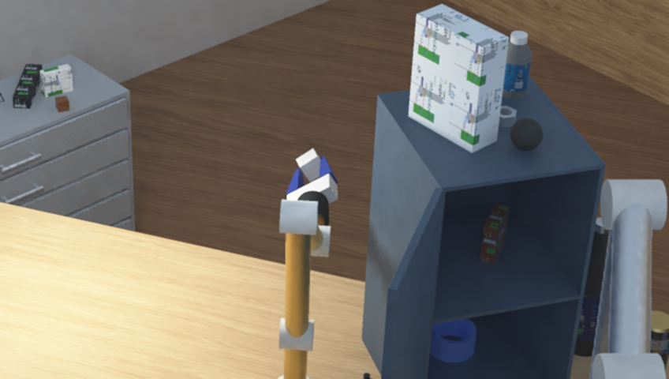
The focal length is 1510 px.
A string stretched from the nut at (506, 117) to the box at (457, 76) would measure 15 cm.
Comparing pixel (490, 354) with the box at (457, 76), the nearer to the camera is the box at (457, 76).
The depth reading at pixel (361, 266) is 450 cm.
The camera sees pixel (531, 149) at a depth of 257 cm.
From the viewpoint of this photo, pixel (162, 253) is 325 cm away.
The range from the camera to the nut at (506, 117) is 263 cm.
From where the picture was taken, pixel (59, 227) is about 331 cm away.
